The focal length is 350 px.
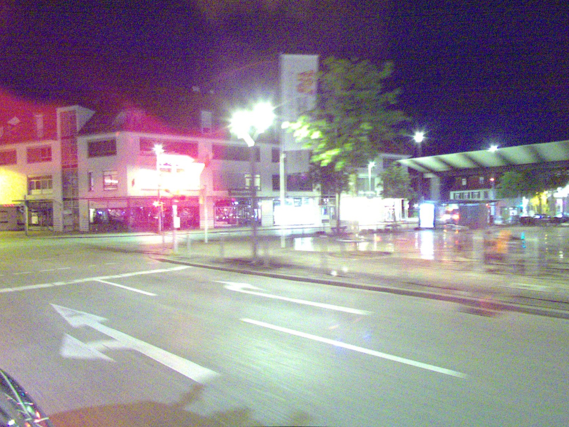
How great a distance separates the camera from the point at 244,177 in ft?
141

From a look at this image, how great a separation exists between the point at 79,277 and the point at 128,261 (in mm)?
4220

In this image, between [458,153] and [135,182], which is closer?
[458,153]

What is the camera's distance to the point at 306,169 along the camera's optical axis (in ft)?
71.2

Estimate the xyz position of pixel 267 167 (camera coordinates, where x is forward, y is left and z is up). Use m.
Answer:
(44.41, 2.15, 5.60)

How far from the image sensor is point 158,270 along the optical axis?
10967 mm

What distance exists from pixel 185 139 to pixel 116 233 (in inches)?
475

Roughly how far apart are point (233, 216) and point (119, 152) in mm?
19715

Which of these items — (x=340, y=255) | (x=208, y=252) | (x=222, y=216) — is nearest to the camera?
(x=340, y=255)

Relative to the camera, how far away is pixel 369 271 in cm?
871

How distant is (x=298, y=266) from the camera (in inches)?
391

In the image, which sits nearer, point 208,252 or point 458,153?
point 458,153

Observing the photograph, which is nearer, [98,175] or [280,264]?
[280,264]

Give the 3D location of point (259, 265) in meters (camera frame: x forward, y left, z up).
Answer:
(10.45, 0.74, -1.50)

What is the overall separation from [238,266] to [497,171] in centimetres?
730

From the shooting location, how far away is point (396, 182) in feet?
87.2

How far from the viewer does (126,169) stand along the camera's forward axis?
36795 millimetres

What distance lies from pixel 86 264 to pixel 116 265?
4.98 feet

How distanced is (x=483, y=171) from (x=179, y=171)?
3499 cm

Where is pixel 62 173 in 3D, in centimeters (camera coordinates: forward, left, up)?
(4022, 2478, 438)

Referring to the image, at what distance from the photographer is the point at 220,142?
41206 millimetres

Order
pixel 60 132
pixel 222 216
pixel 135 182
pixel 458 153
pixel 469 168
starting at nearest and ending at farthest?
pixel 458 153 → pixel 469 168 → pixel 135 182 → pixel 60 132 → pixel 222 216

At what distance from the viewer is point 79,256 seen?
16.7 metres
